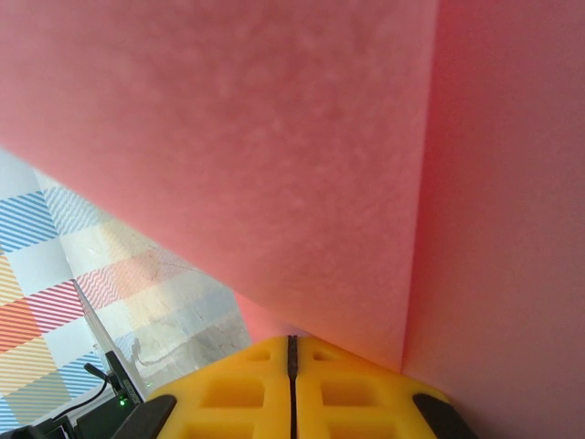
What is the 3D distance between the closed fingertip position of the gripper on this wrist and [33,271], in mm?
674

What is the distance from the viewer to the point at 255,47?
1.92 inches

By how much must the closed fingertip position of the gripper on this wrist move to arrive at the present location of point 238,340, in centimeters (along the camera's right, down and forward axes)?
(-2.0, 0.9, 3.8)

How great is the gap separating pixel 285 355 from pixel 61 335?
74.9cm

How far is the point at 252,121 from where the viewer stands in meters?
0.054

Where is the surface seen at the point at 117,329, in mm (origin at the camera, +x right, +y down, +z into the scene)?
(-186, 118, 388)

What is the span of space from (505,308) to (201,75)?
0.053m

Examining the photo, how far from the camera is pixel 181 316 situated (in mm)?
178

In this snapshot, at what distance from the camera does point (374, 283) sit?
0.067m

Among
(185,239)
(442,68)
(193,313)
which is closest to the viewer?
(442,68)

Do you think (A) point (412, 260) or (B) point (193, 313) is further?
(B) point (193, 313)

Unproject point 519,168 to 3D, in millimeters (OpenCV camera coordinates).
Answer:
(28, -6, 42)

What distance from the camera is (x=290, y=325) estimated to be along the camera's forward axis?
91 millimetres

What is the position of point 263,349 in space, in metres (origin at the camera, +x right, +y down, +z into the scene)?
(-0.006, 0.029, 0.082)

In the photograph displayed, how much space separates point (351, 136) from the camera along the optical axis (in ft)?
0.181

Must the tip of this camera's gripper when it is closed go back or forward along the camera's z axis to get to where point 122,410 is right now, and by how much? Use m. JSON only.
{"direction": "forward", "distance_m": 0.342}

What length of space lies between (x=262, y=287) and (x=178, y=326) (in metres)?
0.131

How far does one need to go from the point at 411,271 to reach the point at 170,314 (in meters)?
0.160

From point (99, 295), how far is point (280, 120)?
0.437m

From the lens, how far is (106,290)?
0.355 meters

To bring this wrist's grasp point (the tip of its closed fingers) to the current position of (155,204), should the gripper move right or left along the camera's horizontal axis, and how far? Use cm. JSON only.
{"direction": "left", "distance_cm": 2.4}

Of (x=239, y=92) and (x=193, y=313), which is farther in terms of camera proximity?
(x=193, y=313)

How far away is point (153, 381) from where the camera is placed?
32.3 centimetres

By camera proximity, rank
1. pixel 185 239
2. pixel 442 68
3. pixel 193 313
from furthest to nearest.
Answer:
pixel 193 313
pixel 185 239
pixel 442 68

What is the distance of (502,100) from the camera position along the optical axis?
41 millimetres

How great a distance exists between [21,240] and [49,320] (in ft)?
0.531
